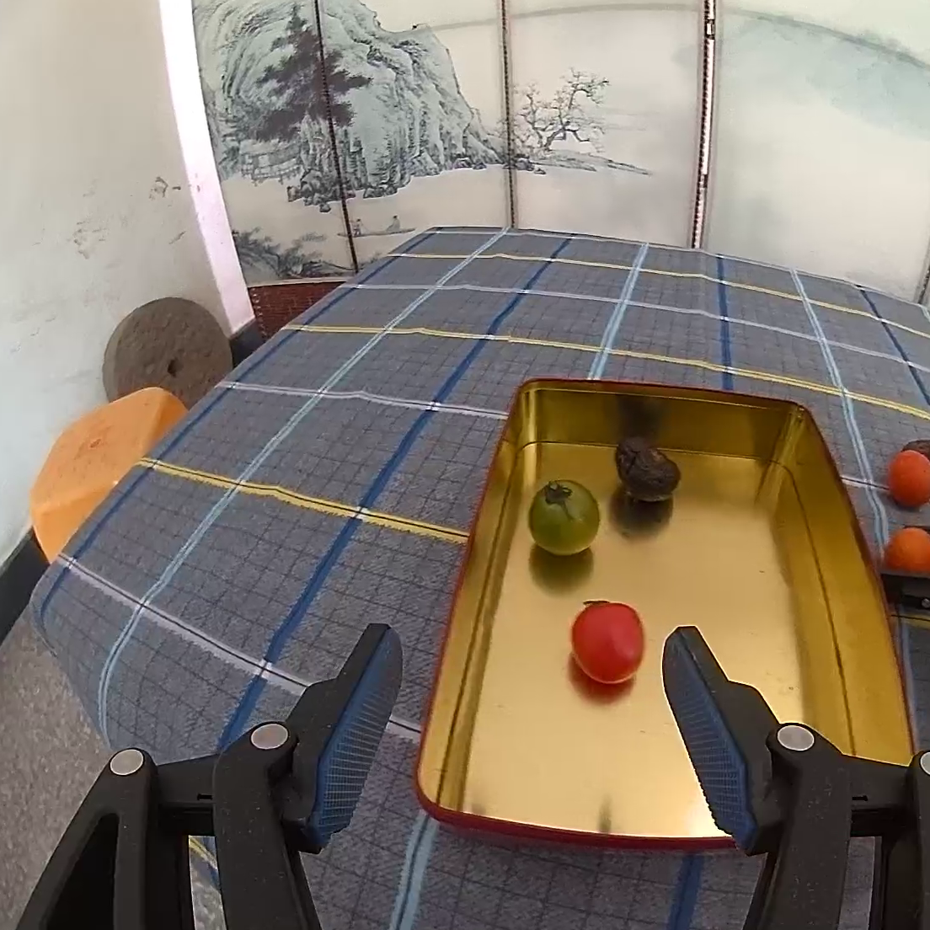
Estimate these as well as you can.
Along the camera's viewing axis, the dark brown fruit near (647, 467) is 26.6 cm out.
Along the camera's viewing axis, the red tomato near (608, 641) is 19.8 cm out.
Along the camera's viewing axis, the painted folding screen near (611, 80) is 76.4 cm out.
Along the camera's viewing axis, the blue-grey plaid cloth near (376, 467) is 31.7 cm out.
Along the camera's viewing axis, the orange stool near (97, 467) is 58.8 cm out.
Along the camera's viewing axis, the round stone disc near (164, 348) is 122.3 cm out.
